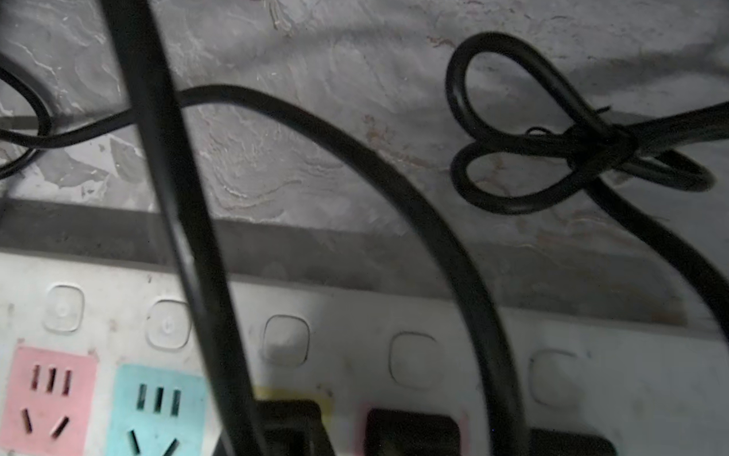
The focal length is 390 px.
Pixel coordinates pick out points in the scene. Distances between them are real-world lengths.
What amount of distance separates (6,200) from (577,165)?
245mm

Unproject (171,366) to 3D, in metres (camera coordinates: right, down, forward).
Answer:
(-0.067, 0.045, 0.122)

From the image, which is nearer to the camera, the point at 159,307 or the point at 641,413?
the point at 159,307

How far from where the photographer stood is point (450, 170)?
0.17 meters

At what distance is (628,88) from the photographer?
0.612 ft

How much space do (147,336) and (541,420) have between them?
134 millimetres

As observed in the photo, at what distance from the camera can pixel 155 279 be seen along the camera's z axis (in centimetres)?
12.6

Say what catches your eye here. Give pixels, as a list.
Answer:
- black plug (284,426)

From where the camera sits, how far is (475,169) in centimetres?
17.5

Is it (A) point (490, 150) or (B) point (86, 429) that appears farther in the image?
(A) point (490, 150)

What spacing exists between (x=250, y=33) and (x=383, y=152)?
3.25 inches

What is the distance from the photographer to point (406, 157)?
17.3cm

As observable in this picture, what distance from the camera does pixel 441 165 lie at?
174 millimetres

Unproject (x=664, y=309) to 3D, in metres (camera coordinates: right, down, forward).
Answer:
(0.108, 0.028, 0.174)

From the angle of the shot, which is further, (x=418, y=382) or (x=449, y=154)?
(x=449, y=154)

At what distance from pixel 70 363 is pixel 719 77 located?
271mm

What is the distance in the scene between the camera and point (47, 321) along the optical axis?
12.0 cm

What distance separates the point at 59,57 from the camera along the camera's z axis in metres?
0.16
